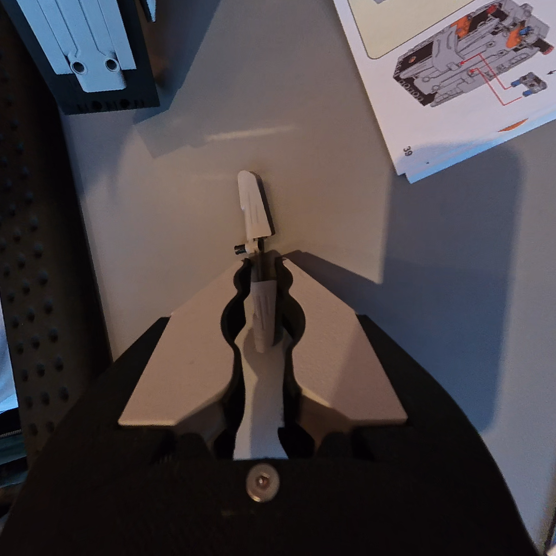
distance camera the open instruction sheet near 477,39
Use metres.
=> 0.124
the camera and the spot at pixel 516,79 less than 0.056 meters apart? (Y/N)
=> N.
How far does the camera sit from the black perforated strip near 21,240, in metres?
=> 0.216
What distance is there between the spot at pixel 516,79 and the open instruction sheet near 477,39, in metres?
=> 0.024
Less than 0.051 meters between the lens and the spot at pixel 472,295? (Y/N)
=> N.
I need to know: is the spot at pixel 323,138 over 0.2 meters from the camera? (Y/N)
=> N.
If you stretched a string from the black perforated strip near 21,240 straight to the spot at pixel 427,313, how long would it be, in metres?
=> 0.287
